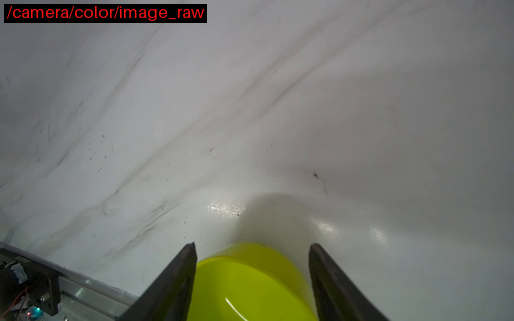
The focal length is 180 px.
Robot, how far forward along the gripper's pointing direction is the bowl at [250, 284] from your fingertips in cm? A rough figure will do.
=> 3
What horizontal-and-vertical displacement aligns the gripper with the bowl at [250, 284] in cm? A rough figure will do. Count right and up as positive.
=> 0, -8
